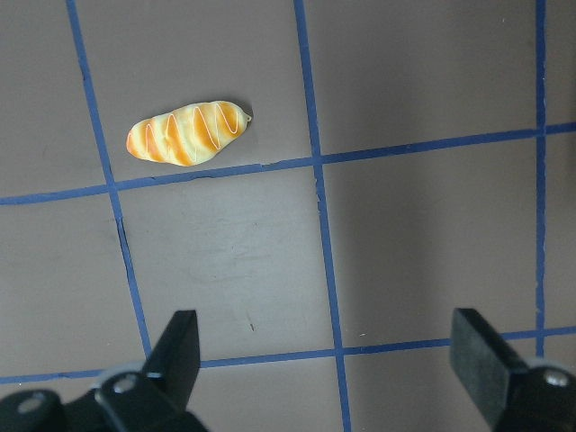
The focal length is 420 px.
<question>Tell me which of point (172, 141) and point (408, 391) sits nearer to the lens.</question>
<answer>point (172, 141)</answer>
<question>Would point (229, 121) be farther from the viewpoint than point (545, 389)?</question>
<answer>yep</answer>
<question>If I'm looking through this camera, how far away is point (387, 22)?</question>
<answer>43cm</answer>
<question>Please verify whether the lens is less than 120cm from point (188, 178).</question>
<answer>yep</answer>
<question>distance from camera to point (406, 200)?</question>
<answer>47cm</answer>
